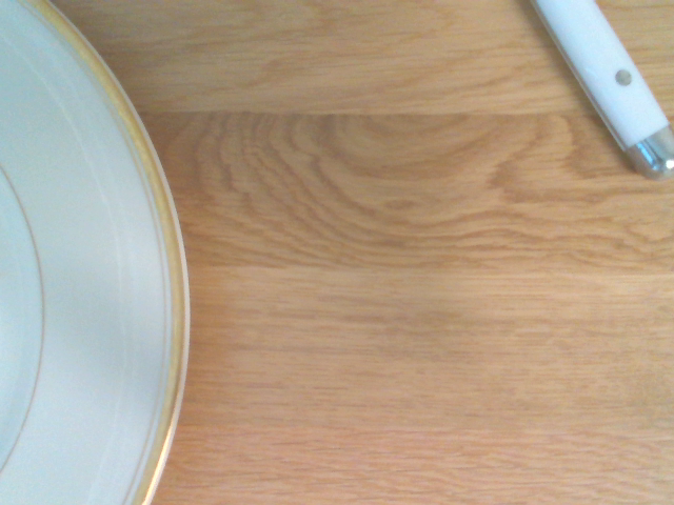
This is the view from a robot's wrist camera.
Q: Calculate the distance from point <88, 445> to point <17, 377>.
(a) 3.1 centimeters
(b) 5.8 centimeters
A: (a) 3.1 centimeters
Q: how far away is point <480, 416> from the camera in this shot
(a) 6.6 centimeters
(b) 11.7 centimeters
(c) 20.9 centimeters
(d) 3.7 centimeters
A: (c) 20.9 centimeters
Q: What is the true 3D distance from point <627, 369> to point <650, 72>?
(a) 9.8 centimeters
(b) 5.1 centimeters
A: (a) 9.8 centimeters
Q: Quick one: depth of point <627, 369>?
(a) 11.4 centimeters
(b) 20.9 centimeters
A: (b) 20.9 centimeters
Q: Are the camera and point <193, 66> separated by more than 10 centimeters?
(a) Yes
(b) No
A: (a) Yes
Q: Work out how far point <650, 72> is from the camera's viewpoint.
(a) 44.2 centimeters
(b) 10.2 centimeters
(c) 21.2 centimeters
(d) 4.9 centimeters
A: (c) 21.2 centimeters
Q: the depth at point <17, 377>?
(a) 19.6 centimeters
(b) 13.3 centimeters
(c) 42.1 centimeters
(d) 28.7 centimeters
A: (a) 19.6 centimeters
